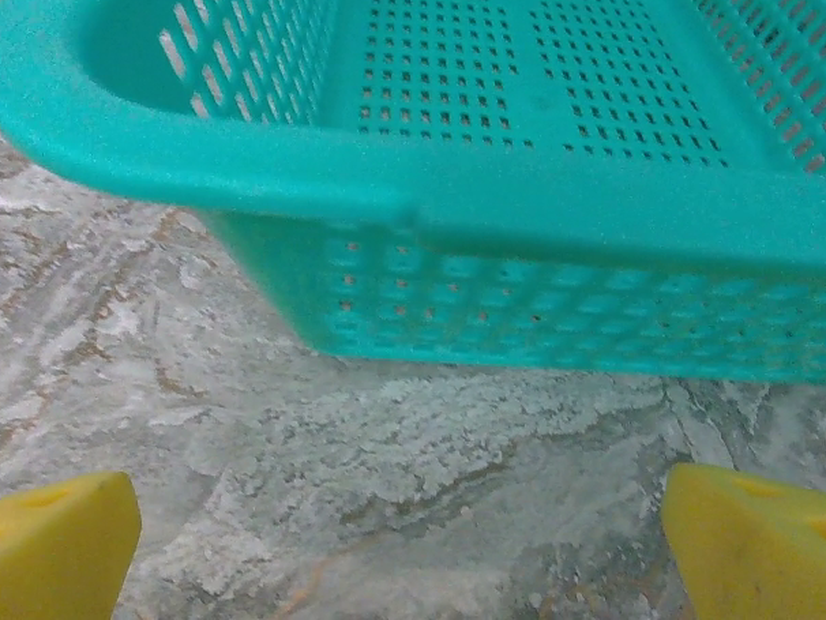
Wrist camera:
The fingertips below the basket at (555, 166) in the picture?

Yes.

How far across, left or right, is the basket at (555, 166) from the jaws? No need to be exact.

Estimate: 2 cm right.

